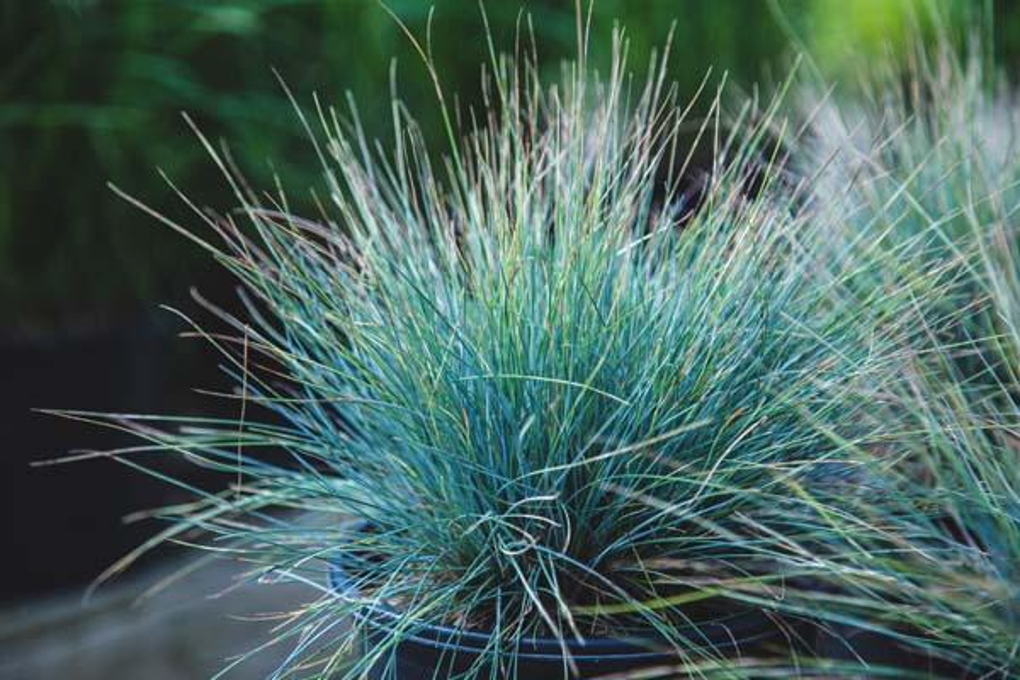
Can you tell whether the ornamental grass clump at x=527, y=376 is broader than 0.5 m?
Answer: No
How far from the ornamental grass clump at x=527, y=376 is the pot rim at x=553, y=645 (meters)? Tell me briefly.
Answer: About 0.099 m.
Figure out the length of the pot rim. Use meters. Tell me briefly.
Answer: 0.163 m.
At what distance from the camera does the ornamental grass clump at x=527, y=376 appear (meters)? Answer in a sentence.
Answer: It's 0.703 m away.
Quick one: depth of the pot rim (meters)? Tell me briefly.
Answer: Estimated at 0.700 m.
